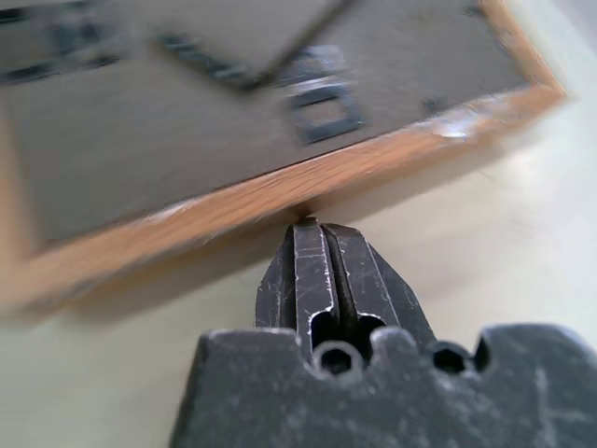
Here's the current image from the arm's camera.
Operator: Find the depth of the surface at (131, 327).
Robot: 103 millimetres
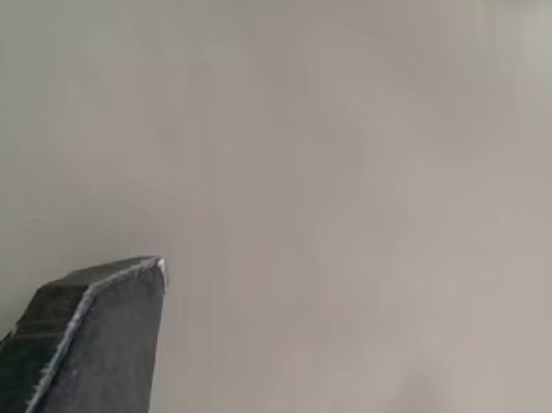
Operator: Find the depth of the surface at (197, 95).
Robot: 120 millimetres
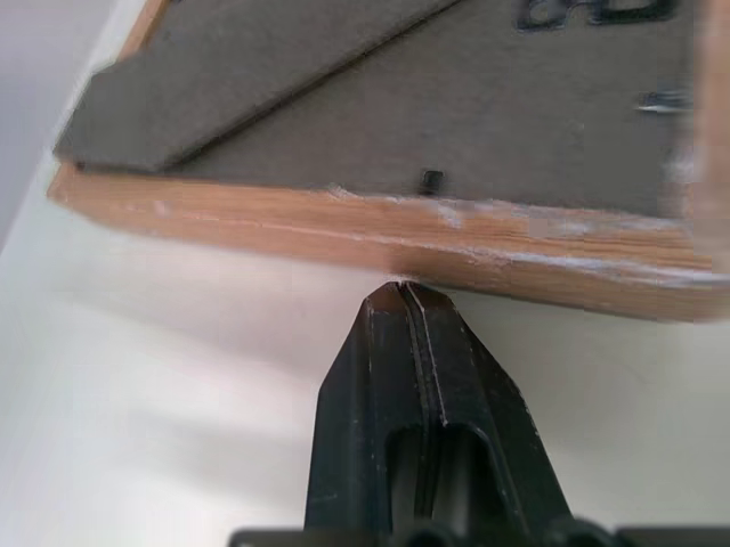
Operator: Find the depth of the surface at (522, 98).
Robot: 80 millimetres
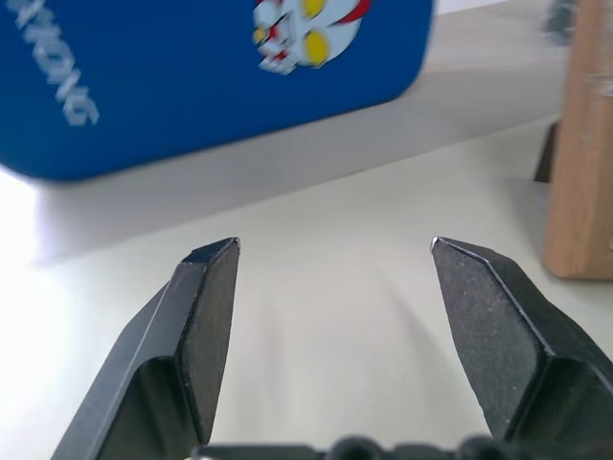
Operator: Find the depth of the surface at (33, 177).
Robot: 232 millimetres
